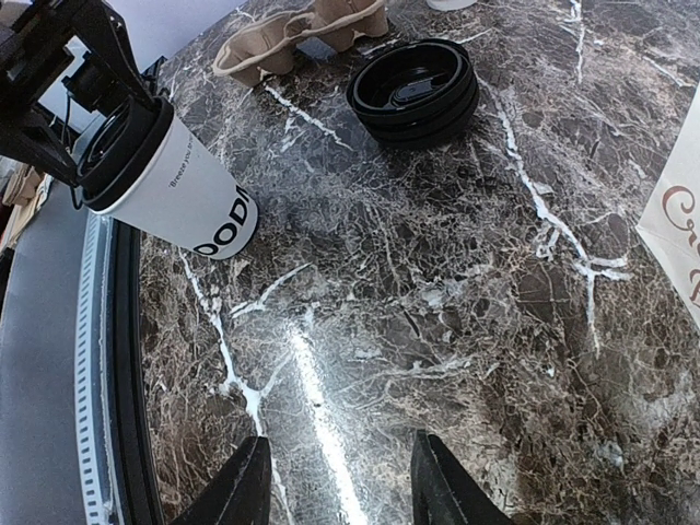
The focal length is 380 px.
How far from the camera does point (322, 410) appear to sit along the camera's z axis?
208 millimetres

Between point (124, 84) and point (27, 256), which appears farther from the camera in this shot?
point (27, 256)

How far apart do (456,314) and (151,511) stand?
0.892 feet

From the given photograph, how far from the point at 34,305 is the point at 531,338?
25.67 inches

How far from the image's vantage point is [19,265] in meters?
0.58

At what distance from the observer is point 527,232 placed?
197mm

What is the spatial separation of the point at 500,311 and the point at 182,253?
0.883 feet

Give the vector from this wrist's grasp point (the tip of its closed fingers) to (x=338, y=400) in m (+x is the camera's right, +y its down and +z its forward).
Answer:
(-0.001, 0.027, 0.113)

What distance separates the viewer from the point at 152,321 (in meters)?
0.31

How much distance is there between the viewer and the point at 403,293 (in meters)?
0.22

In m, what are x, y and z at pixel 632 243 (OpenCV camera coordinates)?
(0.164, -0.011, 0.165)

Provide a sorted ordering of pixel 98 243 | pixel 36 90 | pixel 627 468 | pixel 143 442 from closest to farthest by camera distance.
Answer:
pixel 627 468 < pixel 36 90 < pixel 143 442 < pixel 98 243

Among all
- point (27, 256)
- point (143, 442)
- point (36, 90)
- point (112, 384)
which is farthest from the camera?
point (27, 256)

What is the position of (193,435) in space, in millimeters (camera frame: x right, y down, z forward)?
(-106, 125, 238)

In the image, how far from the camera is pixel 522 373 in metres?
0.17

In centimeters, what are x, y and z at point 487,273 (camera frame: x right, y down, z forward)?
(8.3, 0.6, 19.9)

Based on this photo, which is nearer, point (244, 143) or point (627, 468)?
point (627, 468)

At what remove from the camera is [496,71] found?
0.25m

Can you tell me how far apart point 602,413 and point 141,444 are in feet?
1.06

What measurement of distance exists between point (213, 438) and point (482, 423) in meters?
0.18

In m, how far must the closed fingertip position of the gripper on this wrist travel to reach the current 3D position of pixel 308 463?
0.12

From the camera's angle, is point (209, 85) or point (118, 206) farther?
point (209, 85)

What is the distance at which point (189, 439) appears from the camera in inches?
9.37

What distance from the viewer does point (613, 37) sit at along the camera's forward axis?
8.57 inches

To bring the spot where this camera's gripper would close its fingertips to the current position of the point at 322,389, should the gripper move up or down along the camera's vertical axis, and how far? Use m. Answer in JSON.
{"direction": "down", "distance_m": 0.023}

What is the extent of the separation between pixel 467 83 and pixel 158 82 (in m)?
0.59

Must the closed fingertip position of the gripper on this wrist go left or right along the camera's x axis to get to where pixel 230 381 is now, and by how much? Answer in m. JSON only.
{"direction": "left", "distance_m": 0.076}
